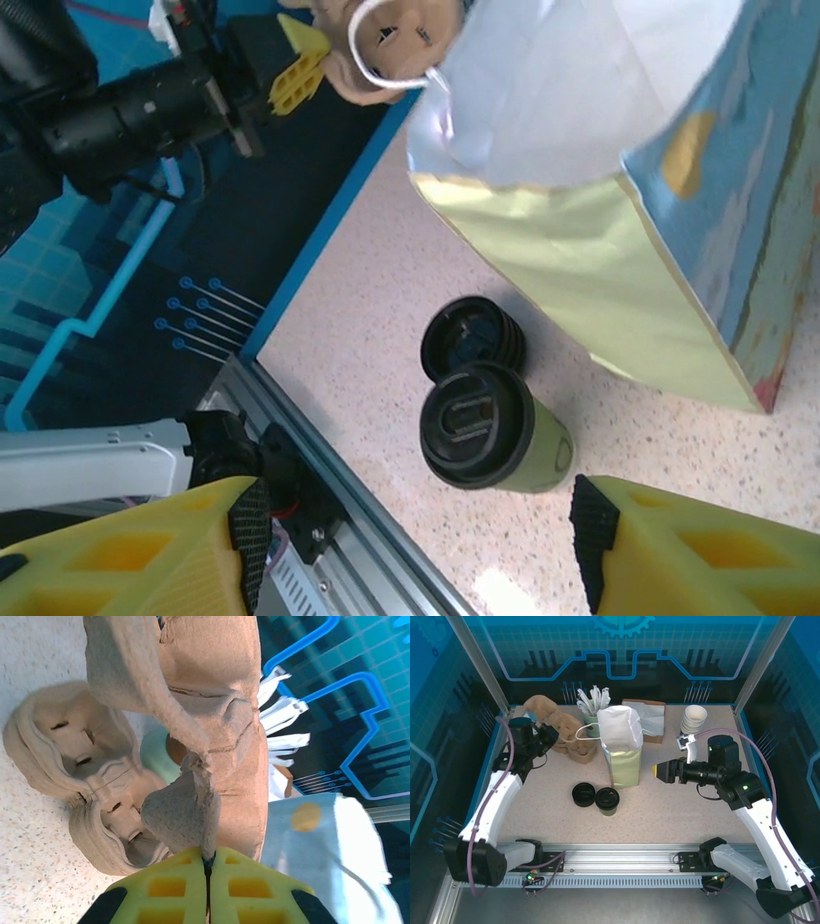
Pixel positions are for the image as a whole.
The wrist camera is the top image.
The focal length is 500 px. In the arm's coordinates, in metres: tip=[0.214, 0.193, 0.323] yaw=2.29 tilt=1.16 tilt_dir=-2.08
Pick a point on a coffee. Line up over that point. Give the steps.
Coffee: at (513, 443)
Spot straight below the gripper: (743, 595)
Gap right in the image ≈ -0.085 m
Gap up in the image ≈ 0.082 m
Image right, in the arm's axes = (cos(yaw), sin(yaw)) = (cos(2.29), sin(2.29)) = (-0.659, 0.752)
Image up, in the arm's axes = (-sin(yaw), cos(yaw)) = (-0.752, -0.659)
Move = gap right * image right + gap up * image up = -0.085 * (-0.659, 0.752) + 0.082 * (-0.752, -0.659) = (-0.006, -0.118) m
Goal = tip + move = (0.214, 0.193) + (-0.006, -0.118) = (0.208, 0.075) m
Distance to move = sqrt((-0.006)^2 + (-0.118)^2) = 0.118 m
Already lined up (within 0.02 m)? 0.118 >= 0.02, so no
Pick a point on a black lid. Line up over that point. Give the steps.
Black lid: at (477, 424)
Spot straight below the gripper: (743, 595)
Gap right in the image ≈ -0.104 m
Gap up in the image ≈ 0.098 m
Image right, in the arm's axes = (cos(yaw), sin(yaw)) = (cos(2.29), sin(2.29)) = (-0.659, 0.752)
Image up, in the arm's axes = (-sin(yaw), cos(yaw)) = (-0.752, -0.659)
Move = gap right * image right + gap up * image up = -0.104 * (-0.659, 0.752) + 0.098 * (-0.752, -0.659) = (-0.005, -0.143) m
Goal = tip + move = (0.214, 0.193) + (-0.005, -0.143) = (0.209, 0.050) m
Distance to move = sqrt((-0.005)^2 + (-0.143)^2) = 0.143 m
Already lined up (within 0.02 m)? 0.143 >= 0.02, so no
